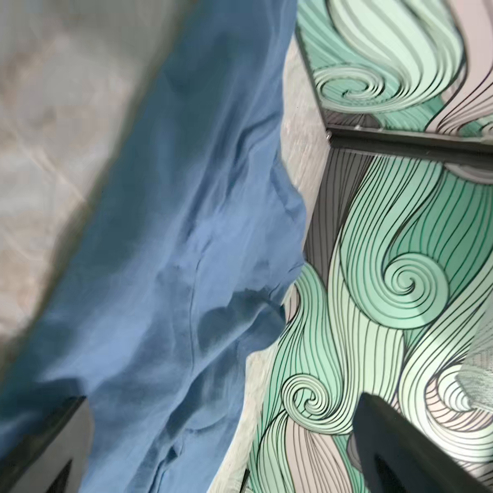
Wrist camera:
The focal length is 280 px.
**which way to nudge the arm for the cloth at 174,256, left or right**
left

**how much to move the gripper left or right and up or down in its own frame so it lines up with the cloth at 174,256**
left 0.022m, then up 0.028m

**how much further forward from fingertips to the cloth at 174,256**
0.051m

